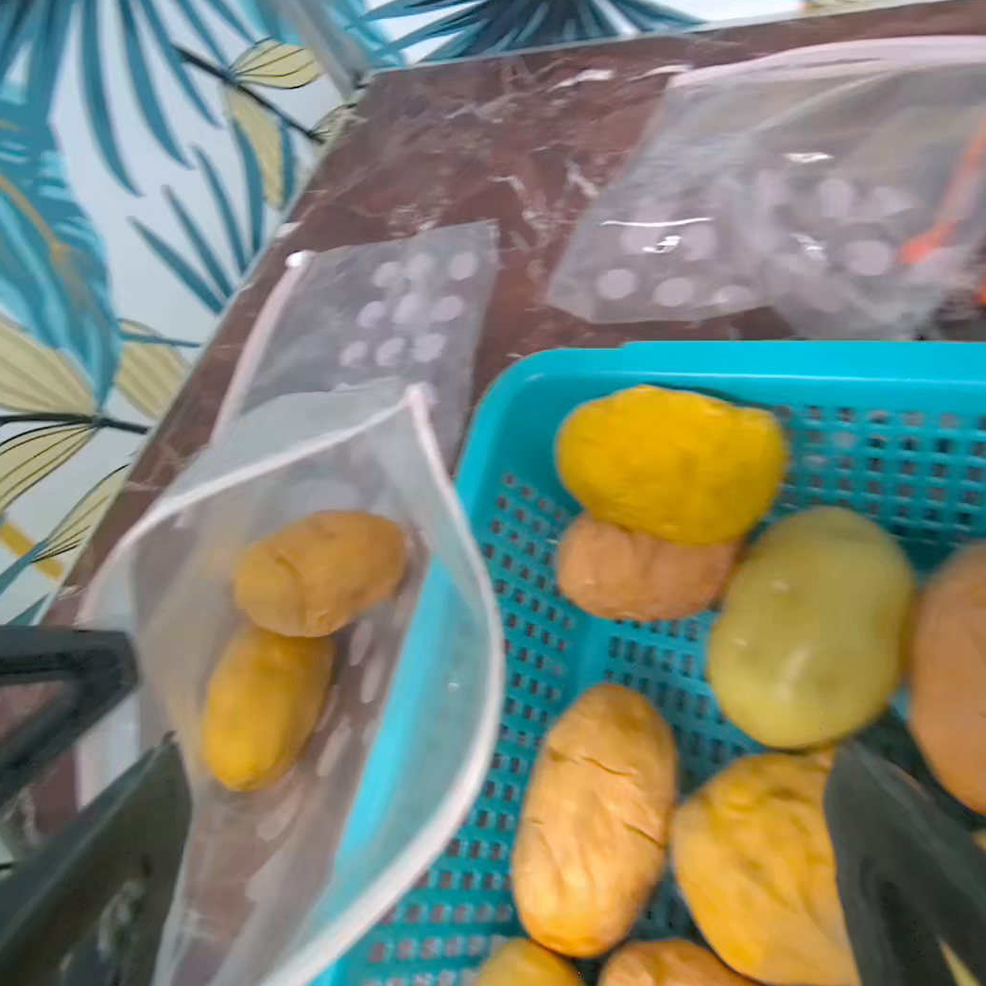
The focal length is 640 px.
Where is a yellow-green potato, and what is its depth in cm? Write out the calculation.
Location: (804, 649)
Edge pixels: (770, 745), (859, 516)
Span in pixels = sqrt((859 - 770)^2 + (745 - 516)^2) = 246 px
True span: about 9.0 cm
Depth = focal length * true span / span in pixels = 640 * 9.0 / 246 = 23.4 cm
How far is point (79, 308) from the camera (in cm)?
59.3
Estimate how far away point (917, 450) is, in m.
0.24
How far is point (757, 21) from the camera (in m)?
0.51
